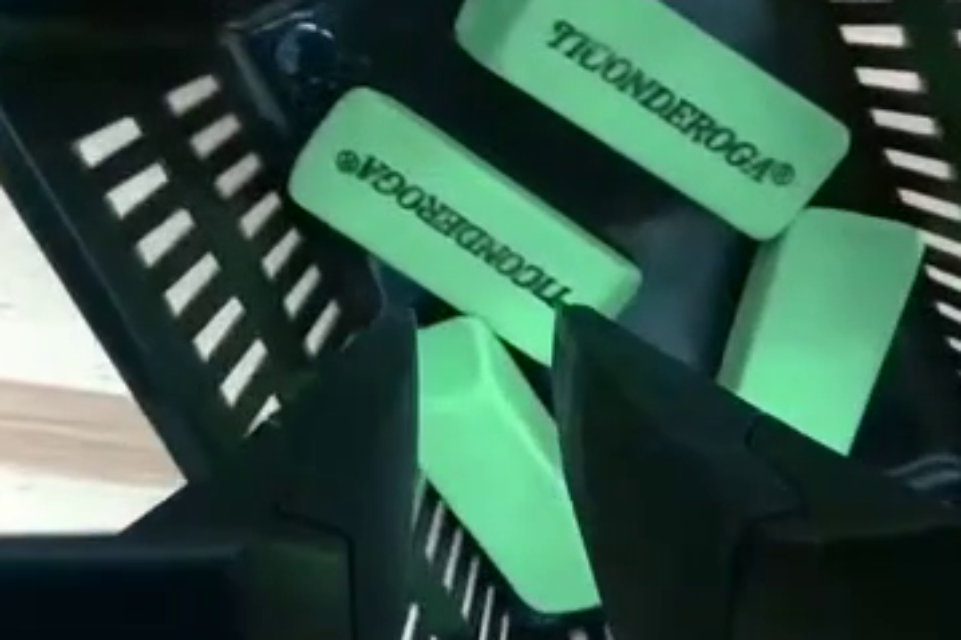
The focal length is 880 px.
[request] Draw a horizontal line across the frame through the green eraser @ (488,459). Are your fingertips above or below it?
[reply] above
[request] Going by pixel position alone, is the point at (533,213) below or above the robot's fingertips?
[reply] above
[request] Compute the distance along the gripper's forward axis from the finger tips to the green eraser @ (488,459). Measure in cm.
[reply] 2.3
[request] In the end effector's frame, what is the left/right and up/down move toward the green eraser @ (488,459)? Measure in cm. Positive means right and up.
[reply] 0.1, -3.3
